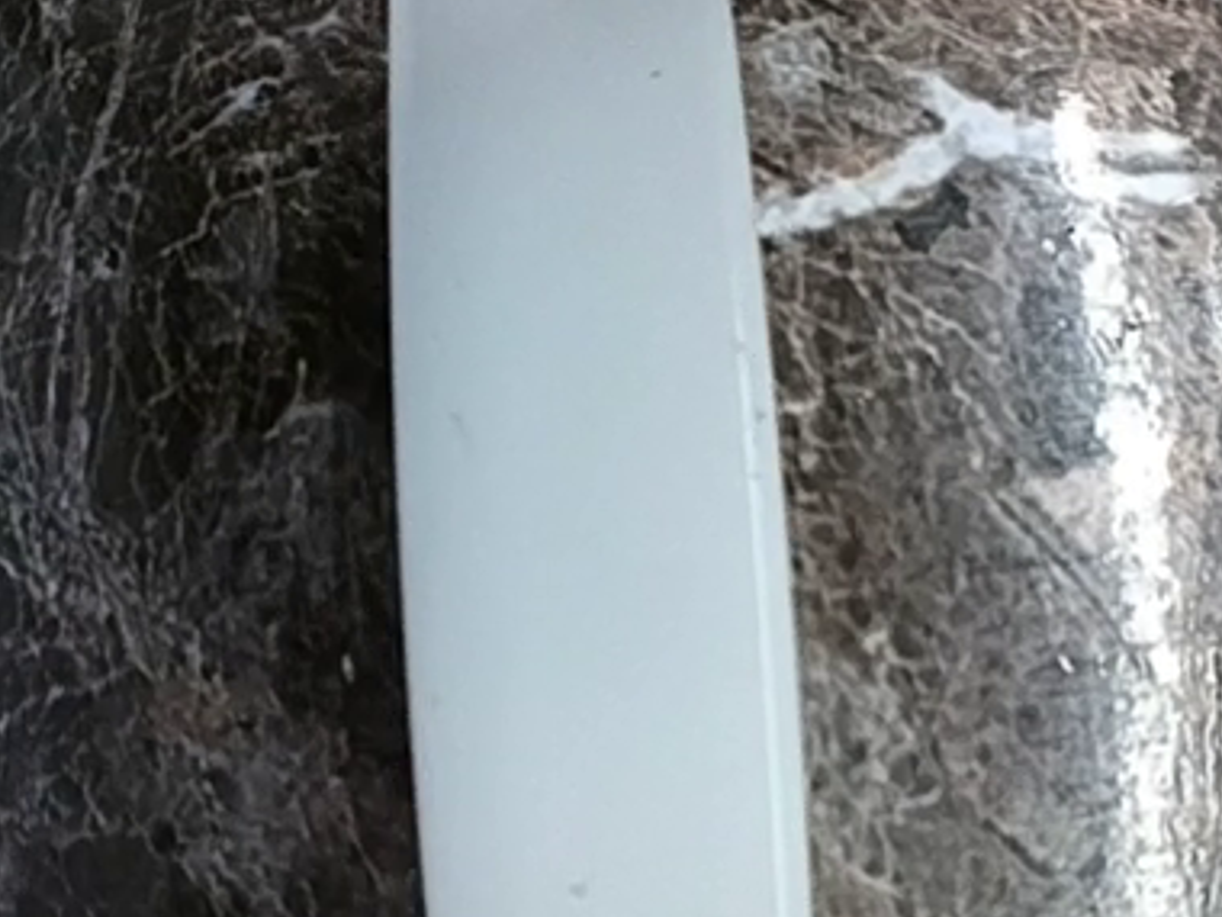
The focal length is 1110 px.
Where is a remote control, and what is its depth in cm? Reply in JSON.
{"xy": [586, 593], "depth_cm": 7.8}
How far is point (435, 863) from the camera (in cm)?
7.8
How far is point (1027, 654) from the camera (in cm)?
10.1
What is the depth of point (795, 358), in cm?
10.5
